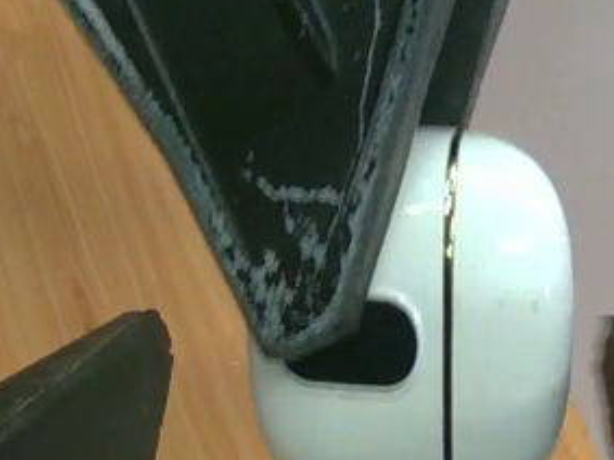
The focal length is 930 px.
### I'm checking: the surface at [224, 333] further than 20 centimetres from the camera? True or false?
true

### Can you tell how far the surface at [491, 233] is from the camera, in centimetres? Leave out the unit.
11.3

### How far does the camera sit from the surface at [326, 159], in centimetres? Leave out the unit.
11.3

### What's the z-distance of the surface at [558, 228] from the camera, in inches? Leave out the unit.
4.6

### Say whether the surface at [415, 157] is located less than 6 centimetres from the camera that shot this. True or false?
false

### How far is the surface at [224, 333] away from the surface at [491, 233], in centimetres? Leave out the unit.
32.2

